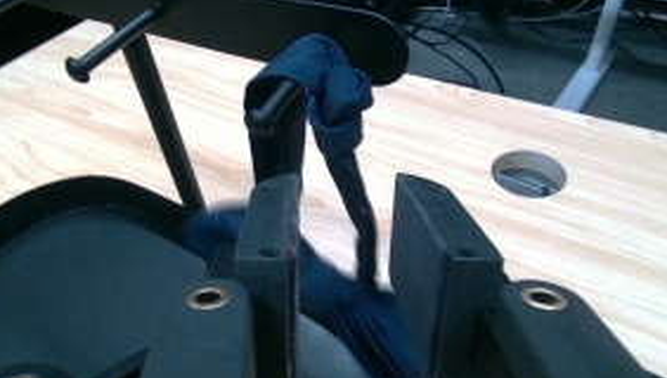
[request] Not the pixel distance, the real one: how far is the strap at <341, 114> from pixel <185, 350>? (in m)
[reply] Around 0.087 m, point to point.
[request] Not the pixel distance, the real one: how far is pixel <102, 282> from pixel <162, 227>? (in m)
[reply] Around 0.052 m, point to point.
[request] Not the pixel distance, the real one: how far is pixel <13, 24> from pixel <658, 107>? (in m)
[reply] Around 1.543 m, point to point.
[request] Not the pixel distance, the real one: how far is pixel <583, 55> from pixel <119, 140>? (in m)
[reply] Around 1.571 m, point to point.
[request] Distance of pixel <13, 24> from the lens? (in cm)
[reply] Around 83.5 cm.
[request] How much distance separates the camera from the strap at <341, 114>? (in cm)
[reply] 13.6 cm.
